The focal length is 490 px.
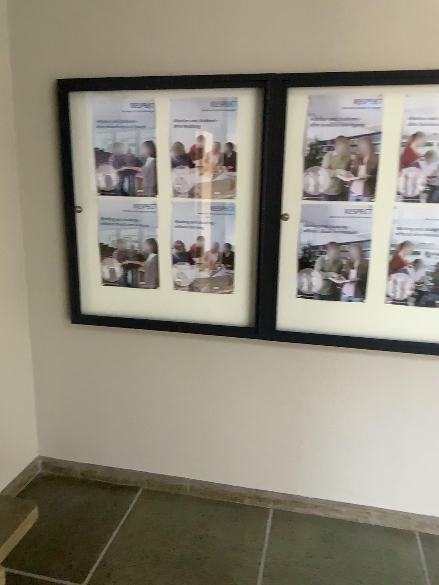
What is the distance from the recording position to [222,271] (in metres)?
2.24

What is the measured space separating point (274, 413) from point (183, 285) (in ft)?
2.48

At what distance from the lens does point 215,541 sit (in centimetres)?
216

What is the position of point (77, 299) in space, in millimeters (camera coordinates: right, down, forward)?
(-701, 66, 2418)

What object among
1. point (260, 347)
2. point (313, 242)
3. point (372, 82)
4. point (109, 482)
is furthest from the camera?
point (109, 482)

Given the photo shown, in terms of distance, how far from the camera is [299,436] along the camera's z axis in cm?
233

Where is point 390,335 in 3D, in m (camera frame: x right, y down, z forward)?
(0.76, 0.22, 2.13)

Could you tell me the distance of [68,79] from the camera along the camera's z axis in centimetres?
219

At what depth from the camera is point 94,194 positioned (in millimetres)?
2285

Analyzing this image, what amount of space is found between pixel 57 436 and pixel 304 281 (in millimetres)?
1584

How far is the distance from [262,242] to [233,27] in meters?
0.89

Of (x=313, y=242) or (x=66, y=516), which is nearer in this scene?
(x=313, y=242)

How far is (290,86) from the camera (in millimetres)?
1974

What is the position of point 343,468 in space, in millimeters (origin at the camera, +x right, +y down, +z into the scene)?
(593, 870, 2318)

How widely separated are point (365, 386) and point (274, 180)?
101 cm

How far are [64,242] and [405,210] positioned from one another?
5.15 feet

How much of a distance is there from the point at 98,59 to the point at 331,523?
2.37 metres

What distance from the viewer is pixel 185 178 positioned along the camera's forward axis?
217cm

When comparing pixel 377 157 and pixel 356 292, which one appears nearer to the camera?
pixel 377 157

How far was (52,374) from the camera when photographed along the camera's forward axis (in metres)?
2.56

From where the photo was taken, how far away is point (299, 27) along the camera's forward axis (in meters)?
1.94

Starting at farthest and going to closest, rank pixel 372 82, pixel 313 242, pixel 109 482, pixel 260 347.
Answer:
1. pixel 109 482
2. pixel 260 347
3. pixel 313 242
4. pixel 372 82

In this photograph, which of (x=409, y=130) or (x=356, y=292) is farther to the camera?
(x=356, y=292)
